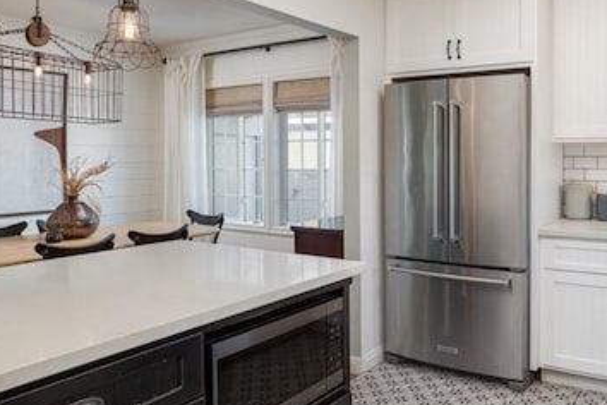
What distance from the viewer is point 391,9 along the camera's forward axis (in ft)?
10.8

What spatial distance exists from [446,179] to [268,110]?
2.45 meters

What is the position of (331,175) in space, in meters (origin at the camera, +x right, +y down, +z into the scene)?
(0.27, -0.24, 4.54)

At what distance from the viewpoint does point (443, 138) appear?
2.96 metres

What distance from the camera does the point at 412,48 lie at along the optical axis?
3.21m

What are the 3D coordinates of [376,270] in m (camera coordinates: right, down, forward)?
(0.49, 0.44, 3.38)

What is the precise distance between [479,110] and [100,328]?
7.27ft

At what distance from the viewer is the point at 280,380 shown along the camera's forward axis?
1792 mm

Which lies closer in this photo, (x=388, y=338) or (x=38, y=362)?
(x=38, y=362)

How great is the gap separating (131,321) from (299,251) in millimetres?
2462

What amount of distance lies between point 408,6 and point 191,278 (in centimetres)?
226

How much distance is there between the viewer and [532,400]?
2.73m

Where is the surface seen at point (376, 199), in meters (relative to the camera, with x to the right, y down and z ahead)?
(0.48, -0.02, 3.35)

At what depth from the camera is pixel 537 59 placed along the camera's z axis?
8.99ft

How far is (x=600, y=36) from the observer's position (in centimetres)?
276

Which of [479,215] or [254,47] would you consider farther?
[254,47]

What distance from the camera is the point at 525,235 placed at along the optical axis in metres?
2.77

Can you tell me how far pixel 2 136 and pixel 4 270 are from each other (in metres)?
3.01

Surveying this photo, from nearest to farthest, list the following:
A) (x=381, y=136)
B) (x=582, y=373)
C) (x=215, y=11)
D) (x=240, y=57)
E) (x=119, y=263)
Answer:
(x=119, y=263)
(x=582, y=373)
(x=381, y=136)
(x=215, y=11)
(x=240, y=57)

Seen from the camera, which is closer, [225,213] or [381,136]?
[381,136]

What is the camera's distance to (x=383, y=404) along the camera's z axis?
285cm

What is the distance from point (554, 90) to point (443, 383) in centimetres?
191

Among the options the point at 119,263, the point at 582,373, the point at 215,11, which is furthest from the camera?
the point at 215,11
